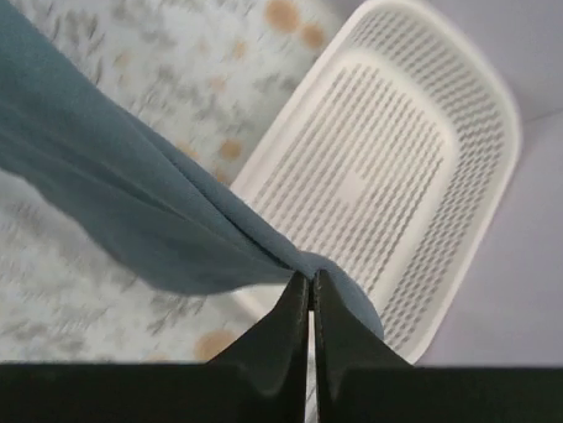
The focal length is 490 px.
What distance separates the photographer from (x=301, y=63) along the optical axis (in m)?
0.531

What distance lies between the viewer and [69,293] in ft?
1.408

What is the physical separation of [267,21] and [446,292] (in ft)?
1.111

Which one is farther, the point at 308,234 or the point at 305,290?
the point at 308,234

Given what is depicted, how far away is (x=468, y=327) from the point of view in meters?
0.435

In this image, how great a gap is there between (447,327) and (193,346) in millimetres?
244

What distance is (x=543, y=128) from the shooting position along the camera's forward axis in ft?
1.688

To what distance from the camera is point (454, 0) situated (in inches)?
18.50

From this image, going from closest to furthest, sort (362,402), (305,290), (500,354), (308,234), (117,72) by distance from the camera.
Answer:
(362,402), (305,290), (500,354), (117,72), (308,234)

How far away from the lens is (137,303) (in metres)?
0.448

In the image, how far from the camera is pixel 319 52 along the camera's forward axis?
0.540 m

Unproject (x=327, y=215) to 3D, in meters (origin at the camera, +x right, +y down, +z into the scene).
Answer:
(0.050, 0.005, 0.520)

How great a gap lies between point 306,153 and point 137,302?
0.224 metres

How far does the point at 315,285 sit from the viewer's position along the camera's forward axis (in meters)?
0.129

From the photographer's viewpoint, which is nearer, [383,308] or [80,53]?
[80,53]

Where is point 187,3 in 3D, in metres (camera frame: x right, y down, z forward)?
(-0.094, -0.207, 0.491)

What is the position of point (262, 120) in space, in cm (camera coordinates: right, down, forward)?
(-1.9, -9.4, 50.9)

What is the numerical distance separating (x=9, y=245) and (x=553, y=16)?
1.692 ft

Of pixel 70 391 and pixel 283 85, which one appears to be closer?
pixel 70 391

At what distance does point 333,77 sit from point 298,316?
1.549 ft

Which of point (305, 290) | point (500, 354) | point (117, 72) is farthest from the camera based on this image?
point (117, 72)

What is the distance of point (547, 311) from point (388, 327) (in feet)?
0.550

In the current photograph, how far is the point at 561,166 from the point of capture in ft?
1.500
